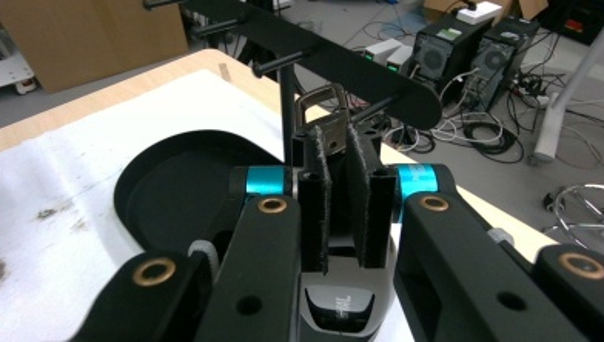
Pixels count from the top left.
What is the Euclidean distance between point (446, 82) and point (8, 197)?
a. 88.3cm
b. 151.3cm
b.
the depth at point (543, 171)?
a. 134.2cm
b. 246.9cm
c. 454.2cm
a.
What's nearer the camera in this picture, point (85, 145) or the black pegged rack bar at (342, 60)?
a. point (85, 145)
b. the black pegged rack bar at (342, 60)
b.
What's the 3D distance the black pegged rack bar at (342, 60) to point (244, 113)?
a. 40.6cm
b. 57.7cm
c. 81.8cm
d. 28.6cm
d.
